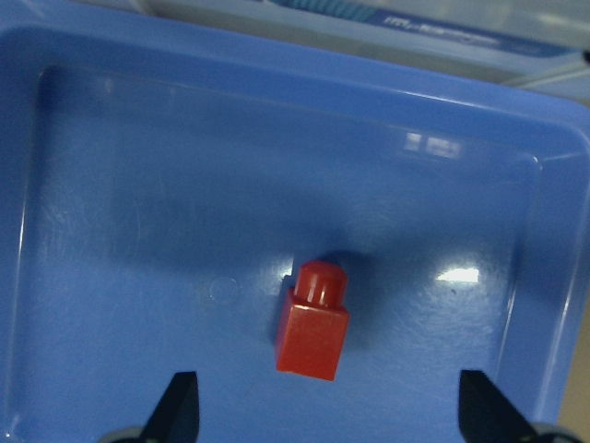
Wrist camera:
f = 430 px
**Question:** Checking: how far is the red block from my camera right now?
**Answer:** It's roughly 21 cm from the lens.

